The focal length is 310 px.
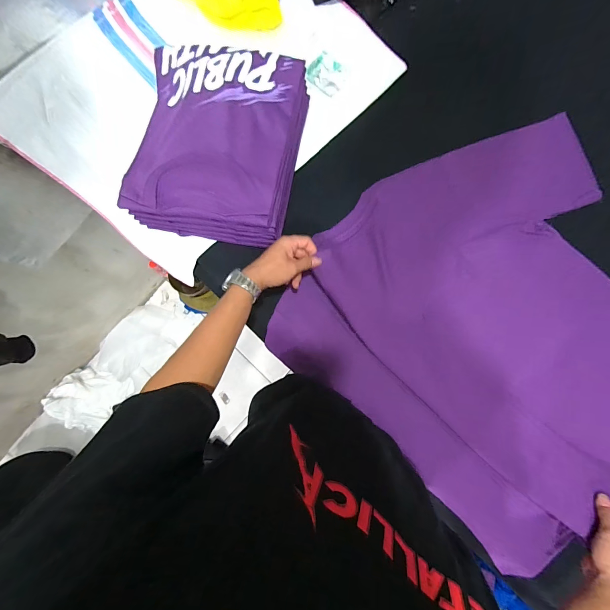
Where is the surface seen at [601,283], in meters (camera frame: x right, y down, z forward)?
(0.544, -0.037, 0.558)

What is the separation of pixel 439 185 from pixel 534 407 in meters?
0.452

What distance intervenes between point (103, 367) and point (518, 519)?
1.623 metres

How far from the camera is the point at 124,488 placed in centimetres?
30.0

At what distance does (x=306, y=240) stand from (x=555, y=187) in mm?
476

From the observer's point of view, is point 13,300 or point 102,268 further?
point 102,268

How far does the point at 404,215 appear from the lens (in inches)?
24.48

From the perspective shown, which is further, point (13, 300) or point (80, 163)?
point (13, 300)

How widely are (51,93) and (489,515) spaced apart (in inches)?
48.78

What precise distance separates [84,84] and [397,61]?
68.4 centimetres

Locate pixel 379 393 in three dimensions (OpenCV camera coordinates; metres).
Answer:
(0.150, 0.181, 0.606)

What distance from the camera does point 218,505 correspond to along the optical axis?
0.370 m

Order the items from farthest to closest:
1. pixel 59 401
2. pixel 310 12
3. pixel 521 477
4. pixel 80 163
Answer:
1. pixel 59 401
2. pixel 80 163
3. pixel 310 12
4. pixel 521 477

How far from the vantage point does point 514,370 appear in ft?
1.830

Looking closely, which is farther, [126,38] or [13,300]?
[13,300]

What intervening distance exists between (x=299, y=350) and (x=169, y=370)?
0.864 feet

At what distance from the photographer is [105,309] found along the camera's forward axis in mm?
1305

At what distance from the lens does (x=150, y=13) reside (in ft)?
2.330

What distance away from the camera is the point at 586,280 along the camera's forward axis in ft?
1.831

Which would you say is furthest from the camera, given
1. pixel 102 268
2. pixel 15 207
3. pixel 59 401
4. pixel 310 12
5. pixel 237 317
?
pixel 59 401

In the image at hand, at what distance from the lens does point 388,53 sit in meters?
0.648

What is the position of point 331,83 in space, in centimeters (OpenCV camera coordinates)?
(5.8, -46.5, 67.3)

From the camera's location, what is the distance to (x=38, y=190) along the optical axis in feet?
2.871
